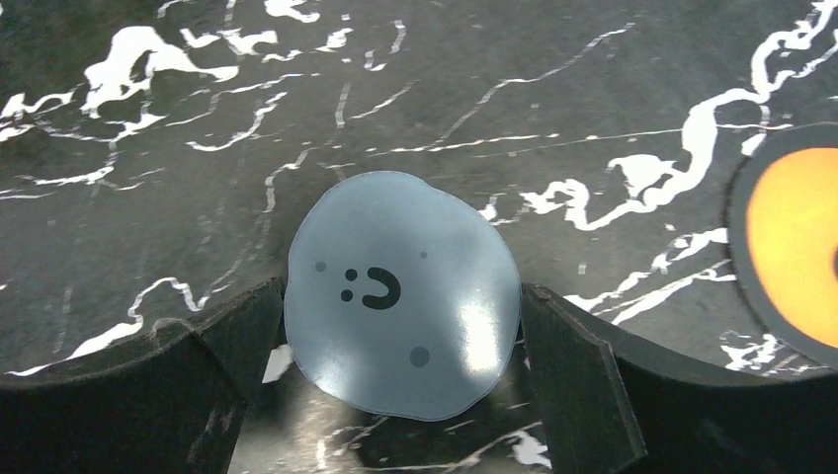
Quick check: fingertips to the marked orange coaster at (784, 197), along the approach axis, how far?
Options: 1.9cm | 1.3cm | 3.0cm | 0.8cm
3.0cm
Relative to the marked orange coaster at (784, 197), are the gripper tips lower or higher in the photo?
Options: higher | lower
lower
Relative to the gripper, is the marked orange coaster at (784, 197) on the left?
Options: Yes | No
No
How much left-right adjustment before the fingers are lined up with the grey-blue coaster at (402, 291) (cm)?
Right 0.2cm.
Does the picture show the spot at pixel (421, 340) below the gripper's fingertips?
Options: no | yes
yes
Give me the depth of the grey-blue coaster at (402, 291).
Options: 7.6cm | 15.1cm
15.1cm
